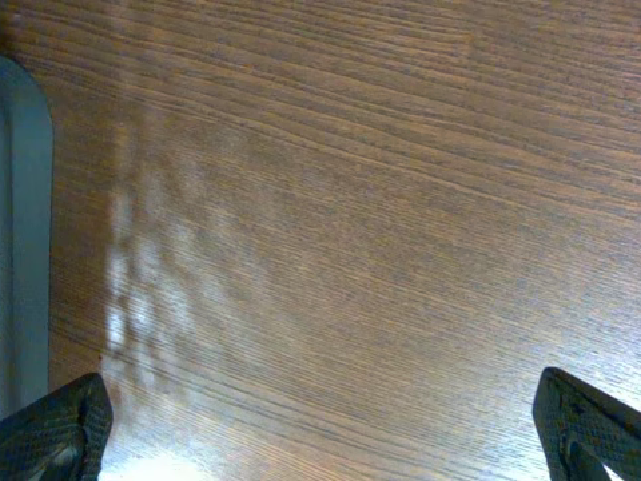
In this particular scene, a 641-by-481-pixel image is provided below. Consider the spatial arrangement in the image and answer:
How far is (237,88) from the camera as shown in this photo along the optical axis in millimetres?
208

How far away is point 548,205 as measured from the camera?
0.180 m

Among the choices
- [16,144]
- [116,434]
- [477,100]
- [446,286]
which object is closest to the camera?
[477,100]

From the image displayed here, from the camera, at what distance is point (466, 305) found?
201mm

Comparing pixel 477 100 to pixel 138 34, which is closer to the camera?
pixel 477 100

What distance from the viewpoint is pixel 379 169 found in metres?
0.197

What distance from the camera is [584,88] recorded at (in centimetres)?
16.5

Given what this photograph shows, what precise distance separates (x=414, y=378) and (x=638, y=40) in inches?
6.73

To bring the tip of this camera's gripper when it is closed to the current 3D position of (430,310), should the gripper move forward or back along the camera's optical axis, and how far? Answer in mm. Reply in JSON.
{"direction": "forward", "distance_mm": 112}

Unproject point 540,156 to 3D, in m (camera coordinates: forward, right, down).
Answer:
(0.176, 0.090, -0.034)

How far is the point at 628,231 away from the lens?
0.173m

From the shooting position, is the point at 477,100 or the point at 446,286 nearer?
the point at 477,100

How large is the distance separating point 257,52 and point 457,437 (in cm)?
21.3

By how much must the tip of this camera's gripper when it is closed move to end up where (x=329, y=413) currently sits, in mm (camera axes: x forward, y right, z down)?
(144, 5, 62)

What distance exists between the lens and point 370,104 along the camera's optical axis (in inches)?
7.51

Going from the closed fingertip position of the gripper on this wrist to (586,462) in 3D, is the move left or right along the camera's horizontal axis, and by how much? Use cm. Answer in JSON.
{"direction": "right", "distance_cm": 4.8}

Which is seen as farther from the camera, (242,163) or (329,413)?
(329,413)

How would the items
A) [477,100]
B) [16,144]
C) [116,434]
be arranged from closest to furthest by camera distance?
[477,100] < [16,144] < [116,434]

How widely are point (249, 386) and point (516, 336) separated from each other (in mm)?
148

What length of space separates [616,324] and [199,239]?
20.3 centimetres

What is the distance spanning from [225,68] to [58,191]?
13.2cm

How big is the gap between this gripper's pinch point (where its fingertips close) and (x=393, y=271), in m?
0.119

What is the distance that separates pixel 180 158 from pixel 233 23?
0.233 ft

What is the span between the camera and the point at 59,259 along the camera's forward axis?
271 mm

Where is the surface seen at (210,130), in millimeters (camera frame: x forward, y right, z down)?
(217, -55, -55)

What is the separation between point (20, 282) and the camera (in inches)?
9.98

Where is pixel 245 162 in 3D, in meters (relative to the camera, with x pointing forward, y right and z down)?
(0.216, -0.037, -0.039)
